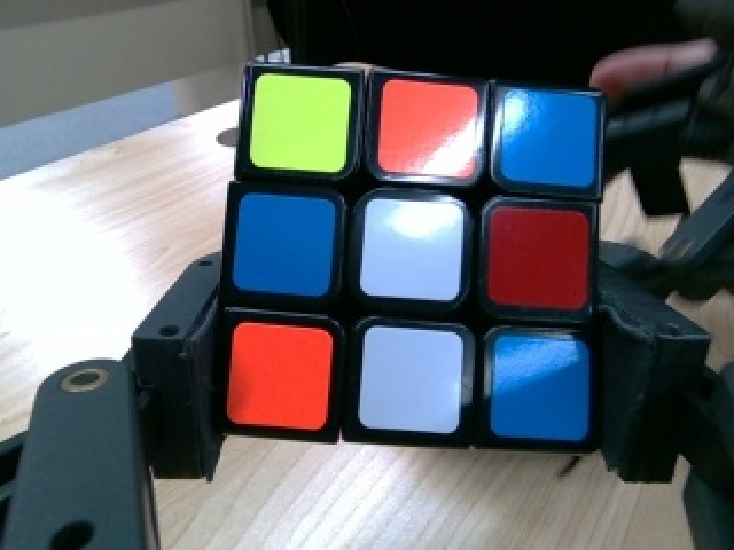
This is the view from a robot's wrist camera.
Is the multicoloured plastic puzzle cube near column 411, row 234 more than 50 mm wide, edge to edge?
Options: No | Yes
Yes
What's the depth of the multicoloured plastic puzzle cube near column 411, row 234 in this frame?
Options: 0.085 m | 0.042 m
0.085 m
